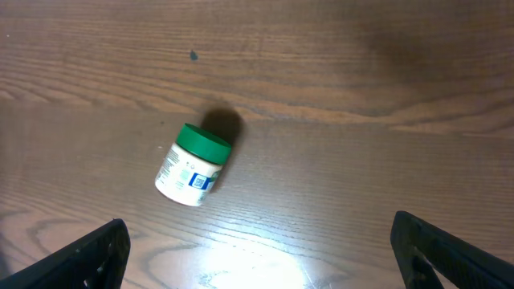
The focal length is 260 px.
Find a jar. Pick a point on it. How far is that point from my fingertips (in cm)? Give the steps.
Where the fingertips would meet: at (254, 239), depth ≈ 9.5 cm
Jar: at (195, 160), depth ≈ 29.3 cm
Forward = object depth - fingertip depth = 29.3 - 9.5 = 19.8 cm
Right of the fingertips ≈ -6.6 cm
Down from the fingertips ≈ -1.6 cm
Total distance = sqrt(forward^2 + right^2 + down^2) = sqrt(19.8^2 + (-6.6)^2 + (-1.6)^2) = 20.9 cm
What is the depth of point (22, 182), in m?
0.427
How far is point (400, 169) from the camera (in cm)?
30.3
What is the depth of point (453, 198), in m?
0.290
